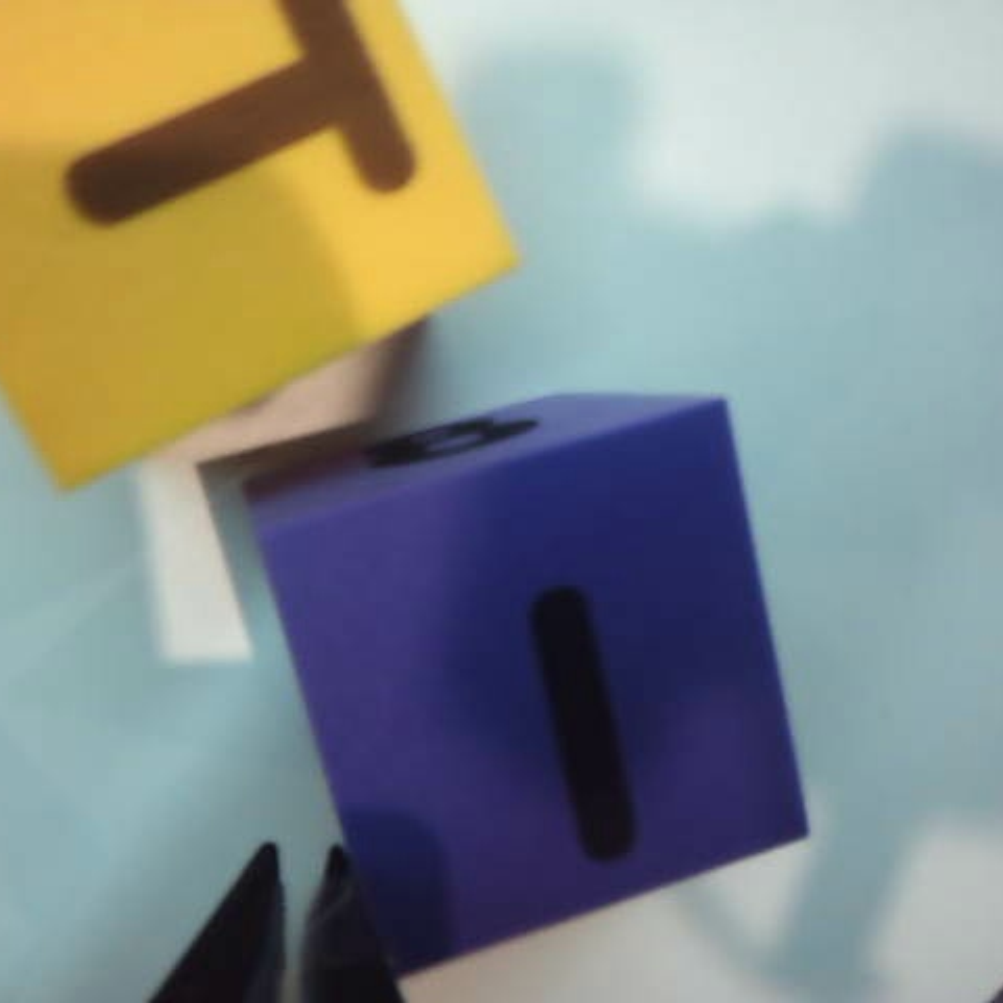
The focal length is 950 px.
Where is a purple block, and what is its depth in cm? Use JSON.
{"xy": [517, 590], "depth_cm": 9.8}
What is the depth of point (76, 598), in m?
0.14
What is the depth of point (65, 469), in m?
0.09
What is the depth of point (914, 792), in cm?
16.6
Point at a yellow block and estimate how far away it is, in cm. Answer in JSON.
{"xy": [170, 203], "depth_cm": 8.7}
